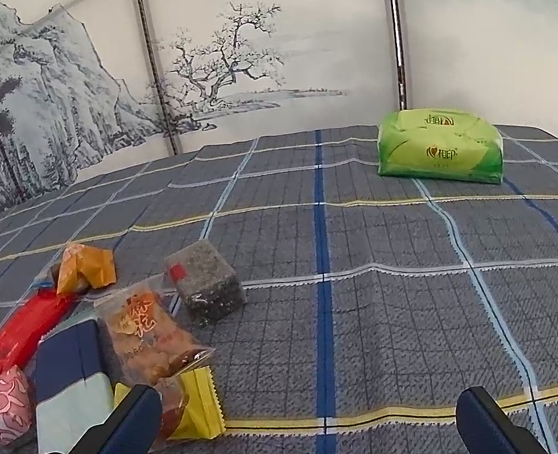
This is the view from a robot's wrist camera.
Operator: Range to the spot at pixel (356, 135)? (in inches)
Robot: 20.7 in.
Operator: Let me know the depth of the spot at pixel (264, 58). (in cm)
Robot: 65.0 cm.
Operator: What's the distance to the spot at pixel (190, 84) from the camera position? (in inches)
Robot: 27.2 in.
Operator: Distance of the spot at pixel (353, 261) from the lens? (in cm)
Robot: 24.3 cm.
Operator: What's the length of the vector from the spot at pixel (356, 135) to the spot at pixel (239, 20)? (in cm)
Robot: 35.3 cm.
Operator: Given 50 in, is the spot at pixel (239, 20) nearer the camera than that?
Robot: Yes.
